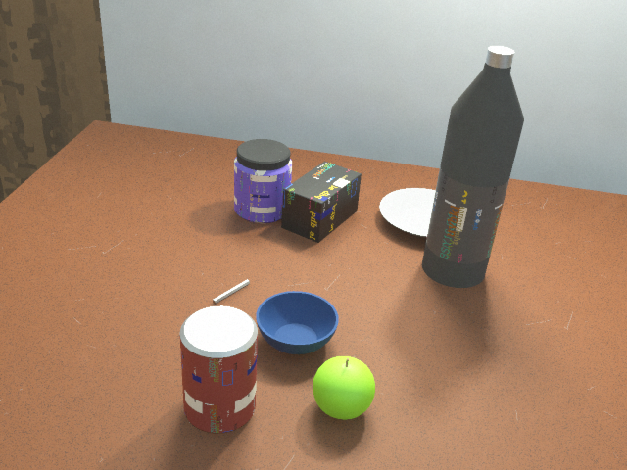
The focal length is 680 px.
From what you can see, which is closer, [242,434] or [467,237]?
[242,434]

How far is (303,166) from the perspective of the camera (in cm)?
118.4

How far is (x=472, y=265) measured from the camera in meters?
0.902

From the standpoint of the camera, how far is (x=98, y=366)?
29.70 inches

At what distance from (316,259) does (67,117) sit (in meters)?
1.305

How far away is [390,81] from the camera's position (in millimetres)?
1239

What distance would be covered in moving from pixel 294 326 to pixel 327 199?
216mm

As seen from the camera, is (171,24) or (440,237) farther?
(171,24)

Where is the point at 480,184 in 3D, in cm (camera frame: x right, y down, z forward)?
(20.3, -6.1, 83.4)

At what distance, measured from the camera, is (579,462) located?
2.255 ft

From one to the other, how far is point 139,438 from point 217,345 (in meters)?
0.135

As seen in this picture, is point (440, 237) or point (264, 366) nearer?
point (264, 366)

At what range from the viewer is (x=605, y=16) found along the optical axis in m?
1.117

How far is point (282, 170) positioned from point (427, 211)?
24.9cm

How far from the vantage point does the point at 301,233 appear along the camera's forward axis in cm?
99.8

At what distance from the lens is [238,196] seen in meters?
1.009

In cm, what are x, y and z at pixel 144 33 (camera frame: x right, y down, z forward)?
(-31.5, -37.5, 127.5)
